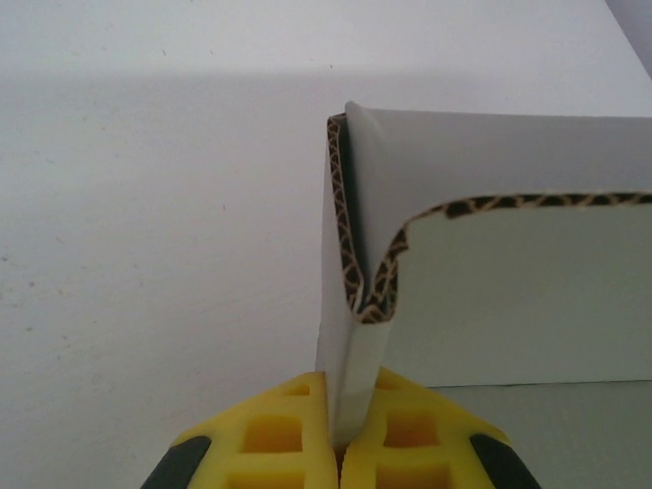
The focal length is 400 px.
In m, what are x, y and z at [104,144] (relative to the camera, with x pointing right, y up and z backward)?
(-0.071, 0.033, -0.129)

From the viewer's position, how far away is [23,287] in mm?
105

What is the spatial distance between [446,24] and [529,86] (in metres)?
0.089

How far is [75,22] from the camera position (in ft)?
0.453

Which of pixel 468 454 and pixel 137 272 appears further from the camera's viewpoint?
pixel 137 272

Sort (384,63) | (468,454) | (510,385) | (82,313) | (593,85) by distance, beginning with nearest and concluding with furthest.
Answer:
(468,454) < (82,313) < (510,385) < (384,63) < (593,85)

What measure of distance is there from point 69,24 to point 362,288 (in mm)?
147

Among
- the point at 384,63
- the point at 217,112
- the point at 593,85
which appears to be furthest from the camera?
the point at 593,85

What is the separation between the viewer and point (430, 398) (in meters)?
0.075

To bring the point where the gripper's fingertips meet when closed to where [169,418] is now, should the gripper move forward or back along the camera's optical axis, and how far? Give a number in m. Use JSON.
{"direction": "forward", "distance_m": 0.019}

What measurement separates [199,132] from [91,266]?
6.2 centimetres

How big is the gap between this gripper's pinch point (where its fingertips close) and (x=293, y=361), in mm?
46

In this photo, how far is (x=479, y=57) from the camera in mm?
286

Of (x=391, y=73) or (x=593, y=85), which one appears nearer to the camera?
(x=391, y=73)

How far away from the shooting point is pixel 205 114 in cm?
15.2

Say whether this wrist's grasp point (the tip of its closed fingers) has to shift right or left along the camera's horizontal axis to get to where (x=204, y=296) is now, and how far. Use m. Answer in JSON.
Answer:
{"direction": "left", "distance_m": 0.040}

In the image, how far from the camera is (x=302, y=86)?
184 millimetres

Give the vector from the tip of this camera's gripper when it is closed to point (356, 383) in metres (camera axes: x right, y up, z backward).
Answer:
(0.003, 0.013, 0.031)

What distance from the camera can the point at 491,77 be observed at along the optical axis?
0.933 feet

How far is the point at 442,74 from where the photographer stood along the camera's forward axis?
0.252 metres

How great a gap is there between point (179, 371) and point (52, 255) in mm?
49

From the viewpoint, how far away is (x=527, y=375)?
5.12 inches

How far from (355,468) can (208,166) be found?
118 millimetres

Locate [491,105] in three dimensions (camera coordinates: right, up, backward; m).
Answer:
(0.115, 0.095, -0.270)

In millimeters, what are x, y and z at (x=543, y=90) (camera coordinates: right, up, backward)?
(181, 127, -325)

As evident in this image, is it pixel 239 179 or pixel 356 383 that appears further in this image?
pixel 239 179

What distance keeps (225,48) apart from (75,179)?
0.087 meters
